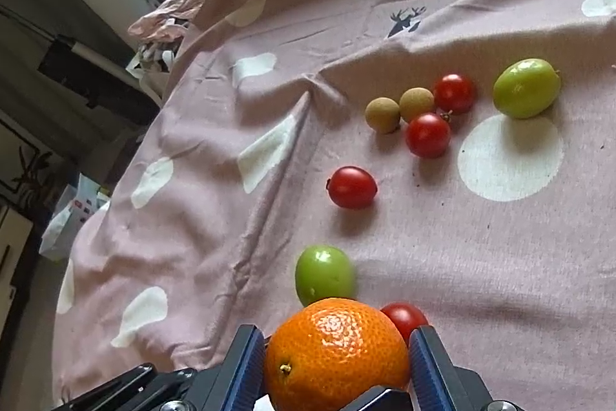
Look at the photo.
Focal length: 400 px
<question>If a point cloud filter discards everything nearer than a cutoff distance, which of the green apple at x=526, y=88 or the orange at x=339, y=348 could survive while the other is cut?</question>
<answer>The green apple.</answer>
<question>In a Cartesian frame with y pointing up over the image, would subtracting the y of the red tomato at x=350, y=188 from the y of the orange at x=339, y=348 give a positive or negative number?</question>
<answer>Negative.</answer>
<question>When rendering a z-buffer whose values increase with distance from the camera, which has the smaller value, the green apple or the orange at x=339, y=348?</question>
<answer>The orange.</answer>
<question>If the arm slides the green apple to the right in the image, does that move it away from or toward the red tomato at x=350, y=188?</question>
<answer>Away from.</answer>
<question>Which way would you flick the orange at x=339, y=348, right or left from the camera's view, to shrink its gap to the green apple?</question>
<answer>Right.</answer>
